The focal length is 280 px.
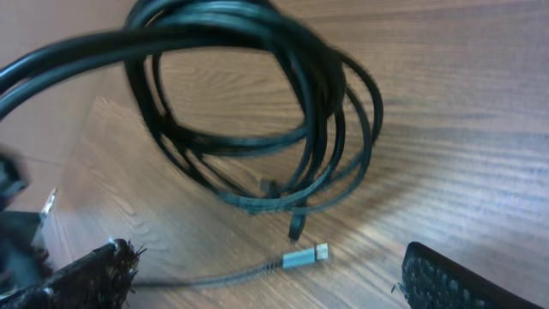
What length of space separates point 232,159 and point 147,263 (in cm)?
22.7

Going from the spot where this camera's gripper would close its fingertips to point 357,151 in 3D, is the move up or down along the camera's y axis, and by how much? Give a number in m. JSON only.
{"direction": "up", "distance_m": 0.036}

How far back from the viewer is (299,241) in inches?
11.36

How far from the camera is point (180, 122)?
0.49 meters

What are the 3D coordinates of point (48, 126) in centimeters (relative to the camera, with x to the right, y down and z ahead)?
(-61.3, -7.2, 75.5)

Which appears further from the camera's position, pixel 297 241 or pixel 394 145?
pixel 297 241

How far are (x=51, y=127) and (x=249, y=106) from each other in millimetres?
686

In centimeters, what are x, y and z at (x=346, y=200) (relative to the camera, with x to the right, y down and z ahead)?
(7.1, 4.6, 26.9)

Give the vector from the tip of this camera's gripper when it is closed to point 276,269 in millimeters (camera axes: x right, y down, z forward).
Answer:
(5, 89, 202)

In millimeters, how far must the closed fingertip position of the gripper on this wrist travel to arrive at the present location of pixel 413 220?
180

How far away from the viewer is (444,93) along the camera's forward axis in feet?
0.79

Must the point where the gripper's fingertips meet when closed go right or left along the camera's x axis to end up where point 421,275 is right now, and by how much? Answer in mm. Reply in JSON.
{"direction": "right", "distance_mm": 46}

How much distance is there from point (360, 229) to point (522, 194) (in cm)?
11.9

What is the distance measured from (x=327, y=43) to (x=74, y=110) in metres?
0.77

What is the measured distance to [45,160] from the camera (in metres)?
0.77

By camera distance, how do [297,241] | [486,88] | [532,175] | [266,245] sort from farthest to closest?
[266,245]
[297,241]
[486,88]
[532,175]

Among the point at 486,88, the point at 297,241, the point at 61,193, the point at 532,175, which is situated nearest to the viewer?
the point at 532,175

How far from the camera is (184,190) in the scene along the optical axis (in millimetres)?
429

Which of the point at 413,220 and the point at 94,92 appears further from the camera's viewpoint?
the point at 94,92

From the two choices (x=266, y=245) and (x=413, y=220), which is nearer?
(x=413, y=220)

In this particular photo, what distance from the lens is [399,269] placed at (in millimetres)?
226

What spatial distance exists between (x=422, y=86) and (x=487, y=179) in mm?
96

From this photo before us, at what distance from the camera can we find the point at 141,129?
57.1 centimetres

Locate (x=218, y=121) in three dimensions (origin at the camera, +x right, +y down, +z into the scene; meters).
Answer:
(-0.081, -0.048, 0.421)

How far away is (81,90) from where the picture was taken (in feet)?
2.56

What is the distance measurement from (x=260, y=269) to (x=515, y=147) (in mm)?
256

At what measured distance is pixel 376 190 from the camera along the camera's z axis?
0.25 metres
